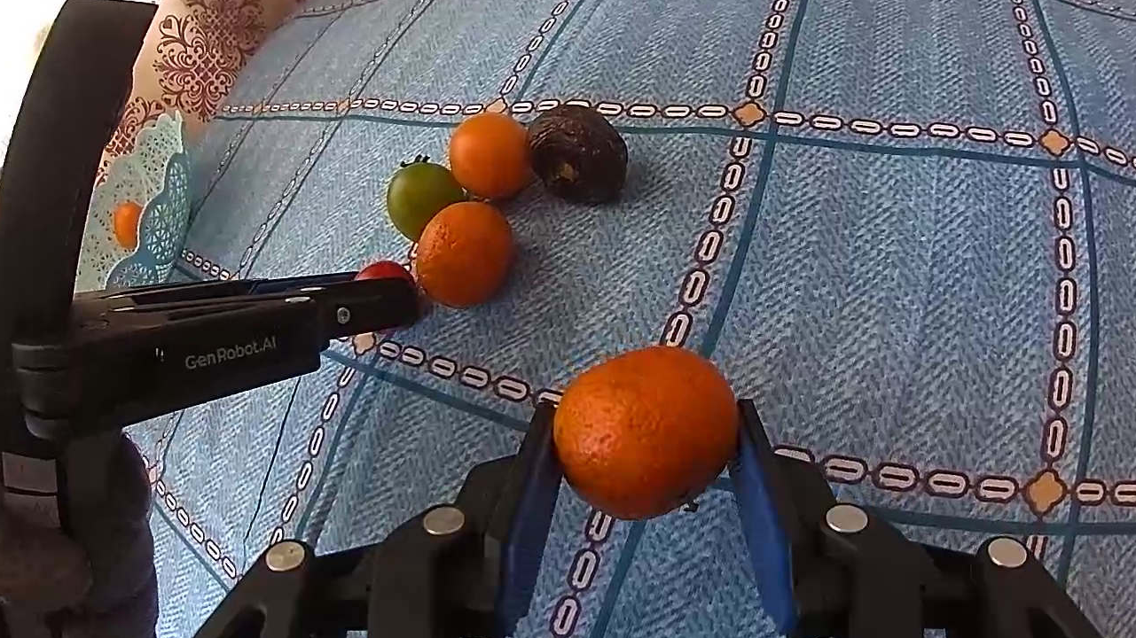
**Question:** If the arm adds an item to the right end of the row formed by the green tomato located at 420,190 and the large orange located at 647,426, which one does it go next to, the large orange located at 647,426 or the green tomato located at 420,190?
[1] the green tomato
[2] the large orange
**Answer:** [2]

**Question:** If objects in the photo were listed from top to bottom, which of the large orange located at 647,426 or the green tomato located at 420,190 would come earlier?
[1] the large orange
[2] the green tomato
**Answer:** [2]

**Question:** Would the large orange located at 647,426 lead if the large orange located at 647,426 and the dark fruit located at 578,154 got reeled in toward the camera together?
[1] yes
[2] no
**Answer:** [1]

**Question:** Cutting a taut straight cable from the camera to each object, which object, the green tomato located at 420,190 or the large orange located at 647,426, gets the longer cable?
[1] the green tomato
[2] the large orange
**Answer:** [1]

